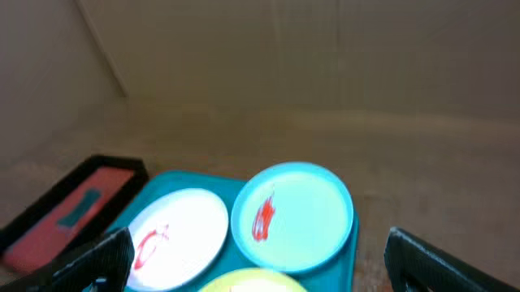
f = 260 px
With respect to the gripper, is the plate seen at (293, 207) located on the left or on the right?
right
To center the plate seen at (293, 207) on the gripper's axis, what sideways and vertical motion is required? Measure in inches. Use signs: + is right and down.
2, 8
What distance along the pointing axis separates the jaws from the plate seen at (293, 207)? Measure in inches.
11
